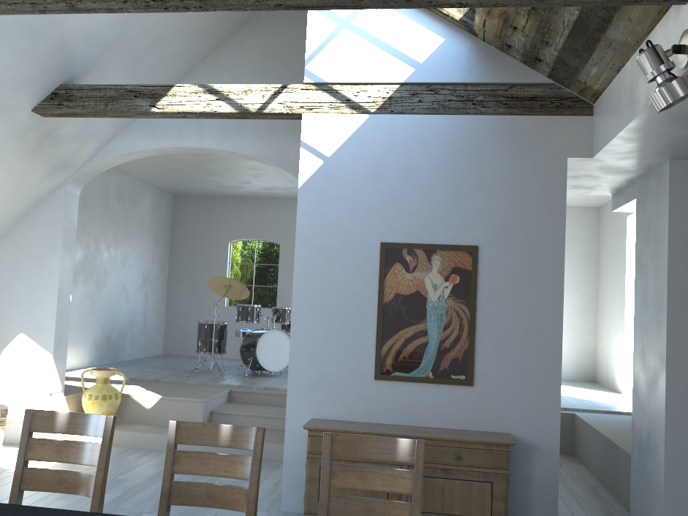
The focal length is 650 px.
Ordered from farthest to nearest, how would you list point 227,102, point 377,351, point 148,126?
point 148,126
point 227,102
point 377,351

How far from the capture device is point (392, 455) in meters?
2.94

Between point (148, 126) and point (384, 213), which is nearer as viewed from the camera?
point (384, 213)

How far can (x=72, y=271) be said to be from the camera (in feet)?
22.7

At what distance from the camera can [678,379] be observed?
462 centimetres

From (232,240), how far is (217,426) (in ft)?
29.3

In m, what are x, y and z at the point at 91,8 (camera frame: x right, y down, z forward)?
(-1.34, -1.33, 3.44)

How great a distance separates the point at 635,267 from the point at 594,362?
232 inches

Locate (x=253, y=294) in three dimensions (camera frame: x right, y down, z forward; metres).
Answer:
(-1.65, 0.66, 11.80)

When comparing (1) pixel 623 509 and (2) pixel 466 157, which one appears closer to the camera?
(2) pixel 466 157

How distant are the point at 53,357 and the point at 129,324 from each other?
3.89 meters

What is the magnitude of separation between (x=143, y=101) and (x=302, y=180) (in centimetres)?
151

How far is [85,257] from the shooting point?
29.8ft

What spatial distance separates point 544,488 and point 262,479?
2460mm

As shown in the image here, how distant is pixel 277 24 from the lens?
6578mm

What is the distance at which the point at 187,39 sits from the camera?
6179mm

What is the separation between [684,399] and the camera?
4.61 m

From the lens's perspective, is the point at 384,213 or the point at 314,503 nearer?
the point at 314,503

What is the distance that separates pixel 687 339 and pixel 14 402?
6246mm

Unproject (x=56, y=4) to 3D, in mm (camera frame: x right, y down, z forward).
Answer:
(-1515, -1340, 3419)

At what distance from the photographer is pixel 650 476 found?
4866 millimetres

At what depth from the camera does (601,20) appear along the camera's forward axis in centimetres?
378

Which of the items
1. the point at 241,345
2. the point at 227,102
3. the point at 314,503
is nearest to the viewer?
the point at 314,503
